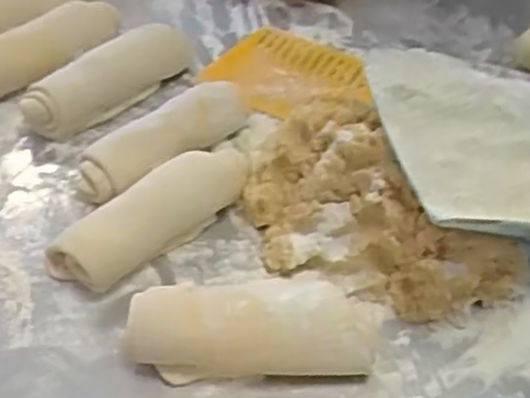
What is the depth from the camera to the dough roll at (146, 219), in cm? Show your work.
Opposite edges: (57, 277), (243, 154)
Real span across the view ≈ 17.7 cm
Span in the image = sqrt((243 - 57)^2 + (277 - 154)^2) = 223 px
Focal length ≈ 730 px
Depth = focal length * real span / span in the image = 730 * 17.7 / 223 = 57.9 cm
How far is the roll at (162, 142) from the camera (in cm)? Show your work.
Opposite edges: (76, 186), (240, 100)
Real span across the view ≈ 16.1 cm
Span in the image = sqrt((240 - 76)^2 + (186 - 100)^2) = 185 px
Depth = focal length * real span / span in the image = 730 * 16.1 / 185 = 63.5 cm
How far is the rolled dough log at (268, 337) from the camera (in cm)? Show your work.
Opposite edges: (123, 337), (381, 322)
Real span across the view ≈ 18.2 cm
Span in the image = sqrt((381 - 123)^2 + (337 - 322)^2) = 258 px
Depth = focal length * real span / span in the image = 730 * 18.2 / 258 = 51.5 cm
